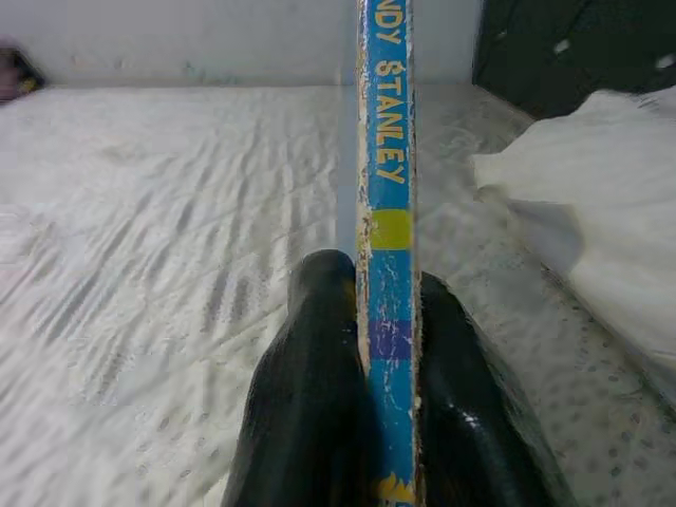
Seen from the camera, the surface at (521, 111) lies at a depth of 1059 mm.
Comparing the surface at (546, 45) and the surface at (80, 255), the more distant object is the surface at (546, 45).
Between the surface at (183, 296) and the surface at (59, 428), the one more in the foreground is the surface at (59, 428).
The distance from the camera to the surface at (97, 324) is 416 mm.
